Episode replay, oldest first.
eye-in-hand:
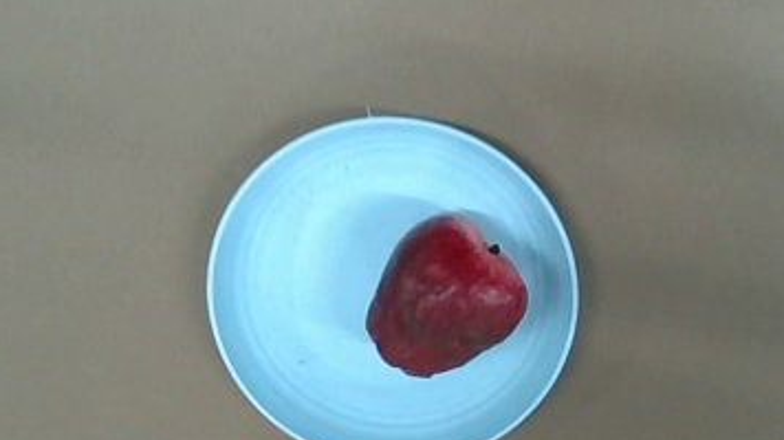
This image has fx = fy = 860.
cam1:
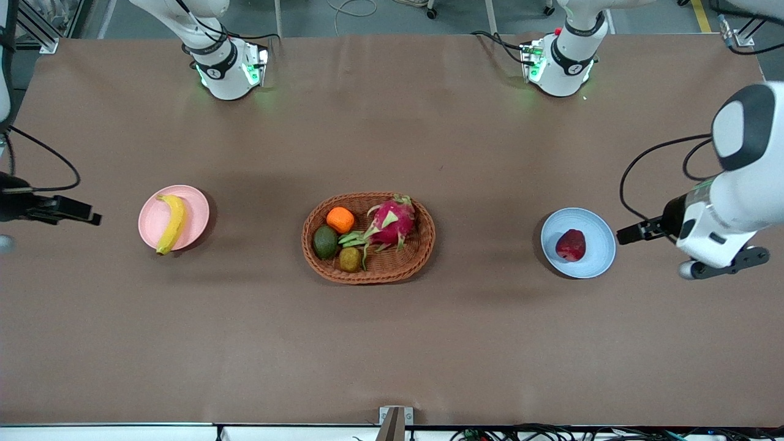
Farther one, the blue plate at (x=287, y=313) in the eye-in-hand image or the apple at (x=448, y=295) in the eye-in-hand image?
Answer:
The blue plate.
